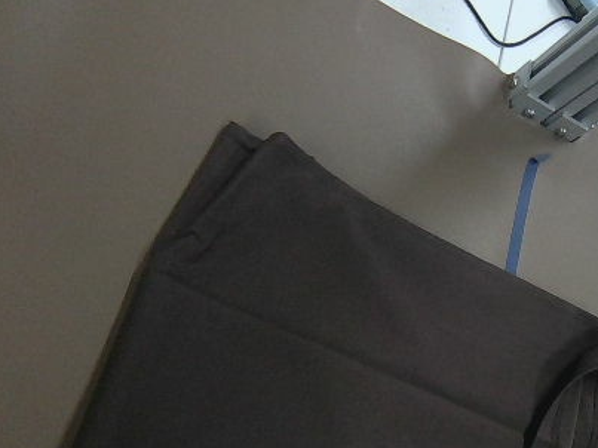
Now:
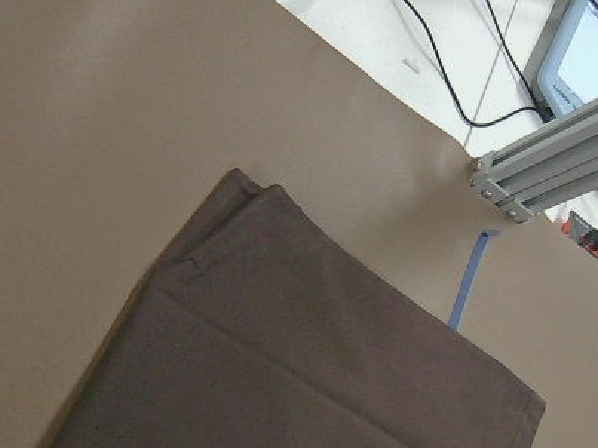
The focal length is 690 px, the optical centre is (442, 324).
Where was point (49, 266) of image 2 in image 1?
[32, 263]
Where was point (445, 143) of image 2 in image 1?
[473, 61]
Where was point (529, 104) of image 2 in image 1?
[563, 13]
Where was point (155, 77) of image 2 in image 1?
[122, 30]
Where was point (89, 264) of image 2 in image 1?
[78, 255]
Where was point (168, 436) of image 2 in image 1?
[198, 439]
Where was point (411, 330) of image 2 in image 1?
[463, 281]
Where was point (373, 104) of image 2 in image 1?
[381, 28]
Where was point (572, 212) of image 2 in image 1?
out of view
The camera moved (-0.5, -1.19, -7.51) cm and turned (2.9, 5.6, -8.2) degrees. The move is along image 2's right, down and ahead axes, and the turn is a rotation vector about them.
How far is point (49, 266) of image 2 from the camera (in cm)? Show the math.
Same point in image 1: (32, 263)
Lens distortion: small
Corrected for the turn = (32, 263) rotated by (-2.9, -5.6, 8.2) degrees = (-51, 229)
Parallax in x = -51 - 49 = -100 px
Pixels from centre = -51 - 442 = -493 px
Depth = (focal length * move right - pixels from centre * move ahead) / parallax = (690 * (-0.5) - (-493) * (-7.51)) / (-100) = (-345 - 3702.43) / (-100) = -4047.43 / (-100) = 40.5 cm
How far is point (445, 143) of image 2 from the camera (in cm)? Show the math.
Same point in image 1: (473, 61)
Lens distortion: small
Corrected for the turn = (473, 61) rotated by (-2.9, -5.6, 8.2) degrees = (440, 103)
Parallax in y = 103 - 143 = -40 px
Pixels from centre = 103 - 324 = -221 px
Depth = (focal length * move down - pixels from centre * move ahead) / parallax = (690 * (-1.19) - (-221) * (-7.51)) / (-40) = (-821.1 - 1659.71) / (-40) = -2480.81 / (-40) = 62.0 cm
